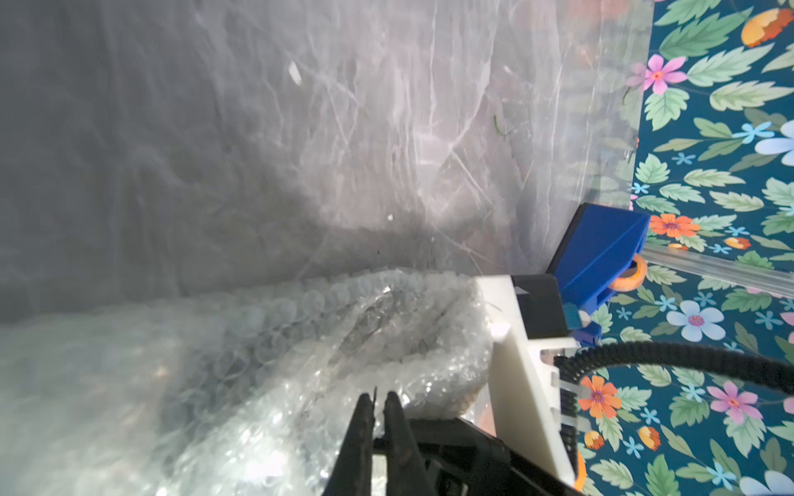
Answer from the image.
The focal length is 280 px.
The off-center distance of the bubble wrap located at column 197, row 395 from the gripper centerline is 6.4 centimeters left.
